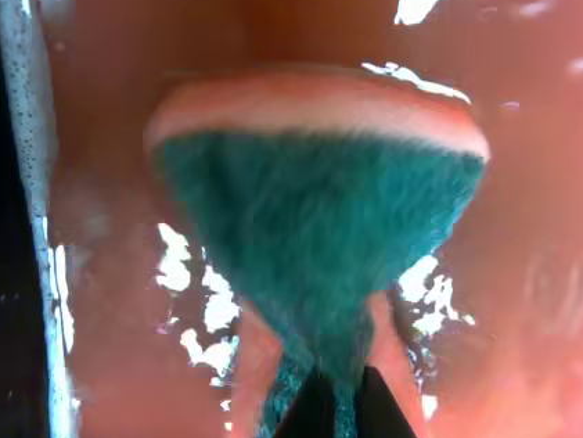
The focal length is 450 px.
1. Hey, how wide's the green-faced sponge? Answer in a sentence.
The physical width of the green-faced sponge comes out to 6 cm.
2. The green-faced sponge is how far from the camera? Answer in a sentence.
The distance between the lens and the green-faced sponge is 9 cm.
